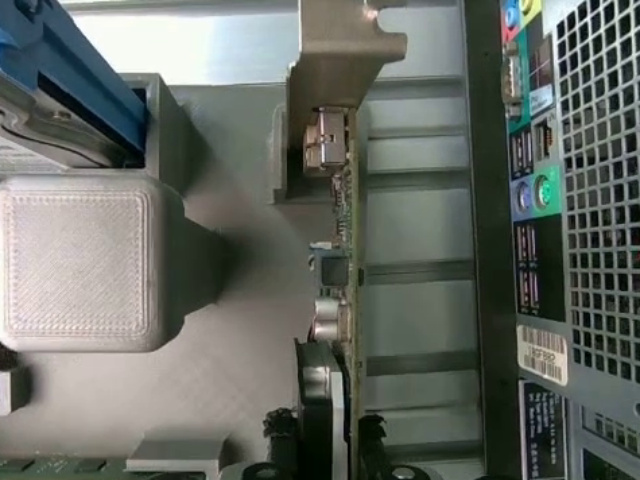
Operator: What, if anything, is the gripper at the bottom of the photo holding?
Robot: The gripper is holding a thin circuit board with a metal bracket at its far end.
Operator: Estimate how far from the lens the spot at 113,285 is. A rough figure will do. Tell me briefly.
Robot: 0.08 m from the camera.
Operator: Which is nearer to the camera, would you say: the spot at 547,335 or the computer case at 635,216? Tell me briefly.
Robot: The computer case at 635,216 is closer to the camera.
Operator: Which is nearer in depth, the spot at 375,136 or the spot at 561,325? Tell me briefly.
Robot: The spot at 561,325 is in front.
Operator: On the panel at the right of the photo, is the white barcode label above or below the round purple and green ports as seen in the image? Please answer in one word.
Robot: Below
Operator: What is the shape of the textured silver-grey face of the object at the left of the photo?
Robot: Square with rounded corners
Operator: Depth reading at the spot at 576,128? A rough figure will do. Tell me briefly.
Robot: Estimated at 0.17 m.
